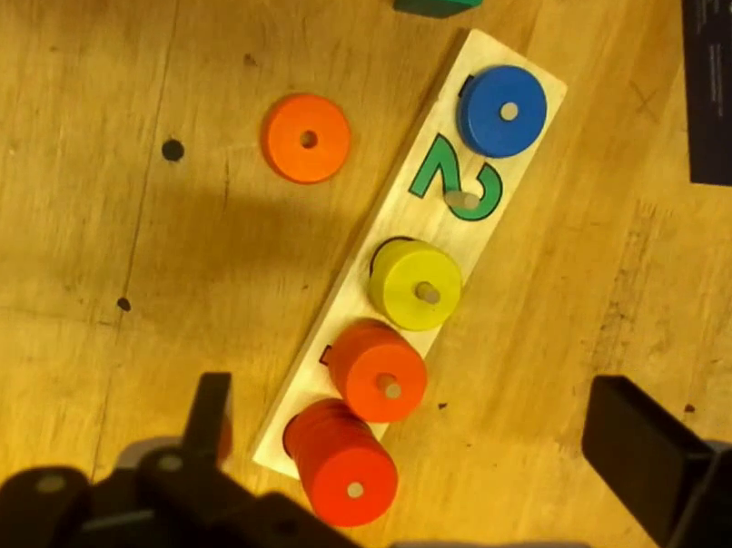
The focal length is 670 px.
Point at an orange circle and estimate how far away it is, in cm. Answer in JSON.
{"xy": [307, 127], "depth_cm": 27.8}
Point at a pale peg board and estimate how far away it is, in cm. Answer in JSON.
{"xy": [408, 216], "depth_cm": 29.5}
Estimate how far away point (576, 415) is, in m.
0.351
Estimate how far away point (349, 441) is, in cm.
26.8
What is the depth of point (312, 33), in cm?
27.9
